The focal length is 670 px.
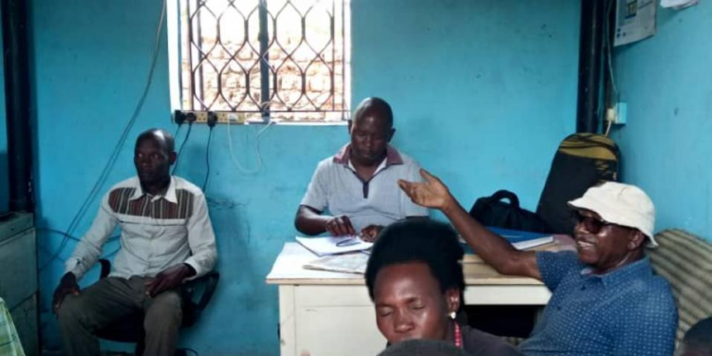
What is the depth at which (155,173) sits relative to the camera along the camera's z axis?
9.98ft

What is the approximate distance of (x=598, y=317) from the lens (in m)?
1.87

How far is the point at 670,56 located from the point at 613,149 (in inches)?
19.9

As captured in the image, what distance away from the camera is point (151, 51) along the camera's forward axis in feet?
11.2

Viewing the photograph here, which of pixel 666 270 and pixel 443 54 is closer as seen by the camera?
pixel 666 270

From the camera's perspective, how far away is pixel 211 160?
3496 millimetres

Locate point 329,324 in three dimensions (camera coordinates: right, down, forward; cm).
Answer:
(-9, 49, 224)

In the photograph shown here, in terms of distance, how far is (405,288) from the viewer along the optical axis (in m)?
1.39

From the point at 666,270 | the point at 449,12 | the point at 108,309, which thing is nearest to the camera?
the point at 666,270

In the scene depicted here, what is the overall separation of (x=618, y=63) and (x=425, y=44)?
936 millimetres

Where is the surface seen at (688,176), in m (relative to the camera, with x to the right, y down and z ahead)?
(1.18, -0.01, 2.40)

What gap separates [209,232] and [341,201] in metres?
0.63

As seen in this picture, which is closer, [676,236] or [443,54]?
[676,236]

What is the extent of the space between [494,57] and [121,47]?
191cm

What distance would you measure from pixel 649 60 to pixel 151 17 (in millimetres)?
2359

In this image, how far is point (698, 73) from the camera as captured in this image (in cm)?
232

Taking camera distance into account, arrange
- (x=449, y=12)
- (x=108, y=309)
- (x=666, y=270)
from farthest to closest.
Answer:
(x=449, y=12), (x=108, y=309), (x=666, y=270)

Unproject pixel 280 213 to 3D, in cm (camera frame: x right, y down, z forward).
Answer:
(-40, 19, 355)

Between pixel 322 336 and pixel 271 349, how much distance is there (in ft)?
5.00

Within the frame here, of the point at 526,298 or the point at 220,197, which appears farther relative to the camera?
the point at 220,197

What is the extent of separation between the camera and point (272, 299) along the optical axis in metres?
3.63

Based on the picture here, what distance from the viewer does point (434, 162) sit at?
3.52 meters

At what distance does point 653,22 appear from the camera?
2.74 meters
